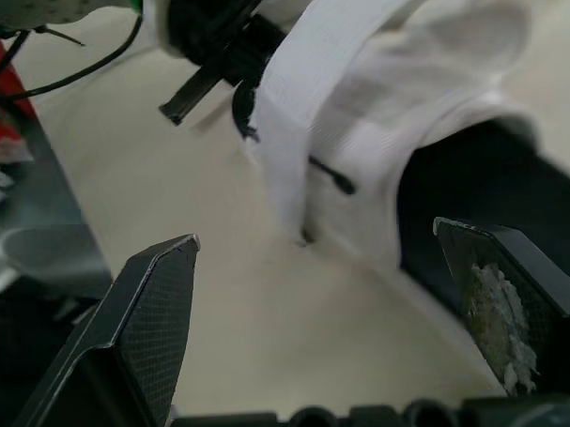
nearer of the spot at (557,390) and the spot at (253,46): the spot at (557,390)
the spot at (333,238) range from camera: 0.18 m
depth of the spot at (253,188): 0.21 m
